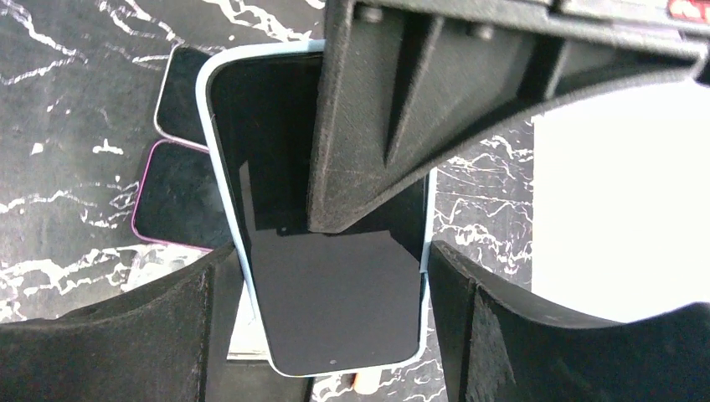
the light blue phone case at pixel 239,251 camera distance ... 13.2 cm
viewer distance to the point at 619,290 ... 49.5 cm
